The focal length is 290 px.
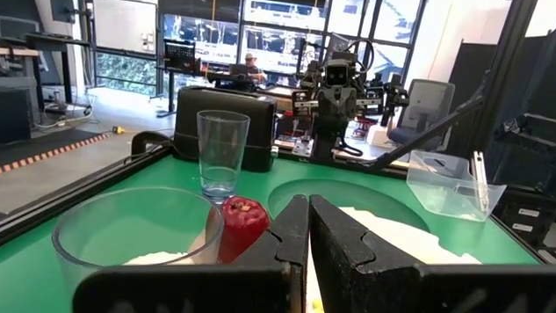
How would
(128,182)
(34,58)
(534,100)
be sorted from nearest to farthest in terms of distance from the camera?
(128,182) → (534,100) → (34,58)

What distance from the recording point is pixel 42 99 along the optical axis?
11.371 feet

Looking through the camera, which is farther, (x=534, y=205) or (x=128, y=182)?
(x=534, y=205)

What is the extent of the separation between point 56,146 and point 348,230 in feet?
11.402

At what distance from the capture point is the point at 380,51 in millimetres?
4077

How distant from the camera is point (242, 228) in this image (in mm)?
305

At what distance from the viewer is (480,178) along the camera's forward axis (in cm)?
64.8

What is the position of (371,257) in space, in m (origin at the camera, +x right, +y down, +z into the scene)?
(0.020, 0.022, 0.060)

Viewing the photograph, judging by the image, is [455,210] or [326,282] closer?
[326,282]

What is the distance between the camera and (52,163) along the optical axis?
2490 mm

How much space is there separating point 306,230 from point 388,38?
180.22 inches

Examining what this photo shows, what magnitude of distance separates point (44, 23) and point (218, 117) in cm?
452.6

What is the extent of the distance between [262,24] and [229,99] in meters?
4.000

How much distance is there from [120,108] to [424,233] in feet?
16.210

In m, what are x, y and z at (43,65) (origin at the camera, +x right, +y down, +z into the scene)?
(-3.036, -1.177, 3.695)

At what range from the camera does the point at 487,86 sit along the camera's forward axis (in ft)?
2.114

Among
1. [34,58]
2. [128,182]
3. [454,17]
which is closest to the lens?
[128,182]

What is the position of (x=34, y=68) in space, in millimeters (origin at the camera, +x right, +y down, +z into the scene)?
(-2745, -996, 3222)

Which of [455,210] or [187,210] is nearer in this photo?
[187,210]

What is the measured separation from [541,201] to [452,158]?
0.241 meters

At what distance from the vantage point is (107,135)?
10.900 ft

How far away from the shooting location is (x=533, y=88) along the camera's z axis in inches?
102.73

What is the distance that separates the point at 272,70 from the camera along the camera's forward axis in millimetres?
4320
